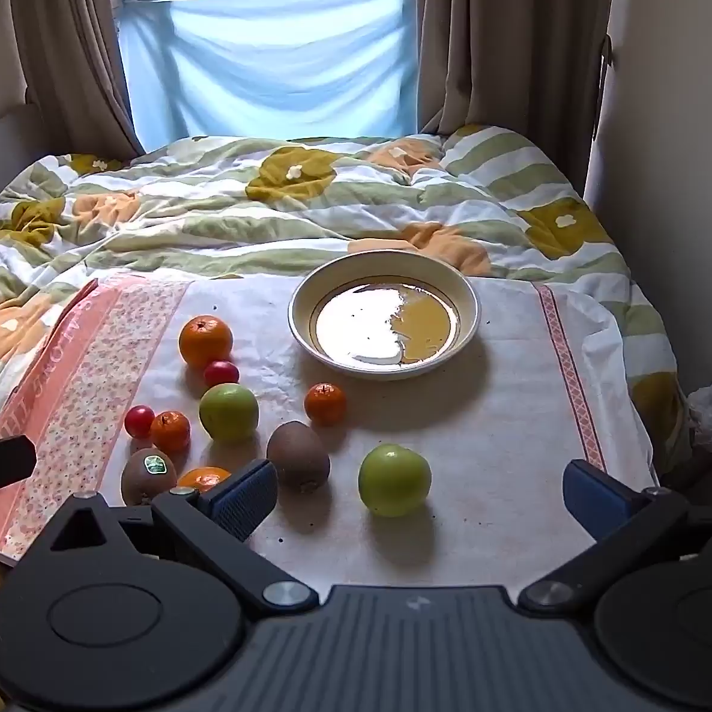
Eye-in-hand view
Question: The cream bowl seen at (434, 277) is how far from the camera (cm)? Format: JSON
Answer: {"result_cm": 50.7}

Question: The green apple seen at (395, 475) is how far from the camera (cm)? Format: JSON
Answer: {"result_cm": 30.5}

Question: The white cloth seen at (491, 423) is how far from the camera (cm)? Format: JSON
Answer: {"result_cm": 39.3}

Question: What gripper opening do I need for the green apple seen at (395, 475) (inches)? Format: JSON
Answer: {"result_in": 2.0}

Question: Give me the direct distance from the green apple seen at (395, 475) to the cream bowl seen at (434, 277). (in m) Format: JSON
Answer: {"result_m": 0.269}

